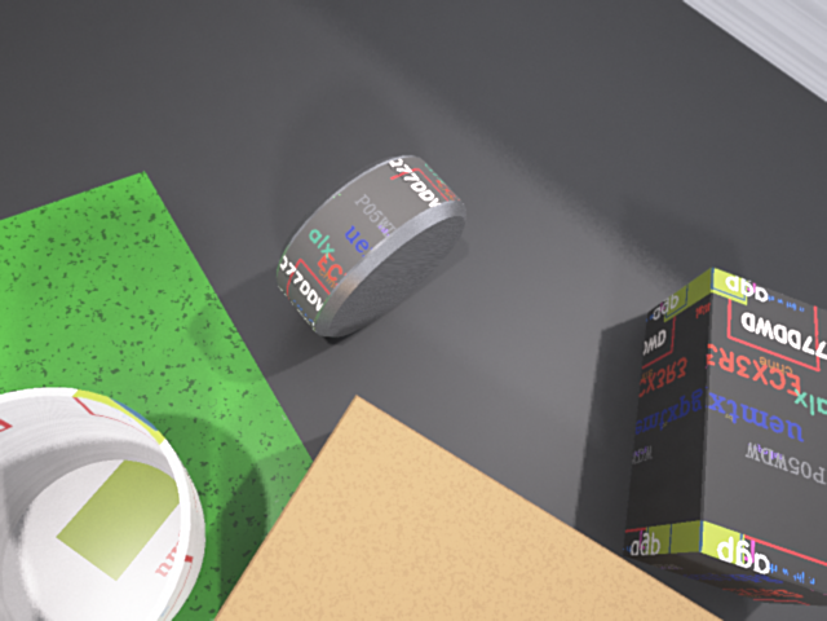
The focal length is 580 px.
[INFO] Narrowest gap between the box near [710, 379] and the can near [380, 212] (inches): 5 inches
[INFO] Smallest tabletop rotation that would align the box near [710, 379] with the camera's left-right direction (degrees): 74°
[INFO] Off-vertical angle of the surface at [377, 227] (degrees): 72°
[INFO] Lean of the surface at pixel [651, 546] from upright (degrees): 0°
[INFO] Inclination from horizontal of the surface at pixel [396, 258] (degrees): 89°
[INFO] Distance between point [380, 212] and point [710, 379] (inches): 6 inches
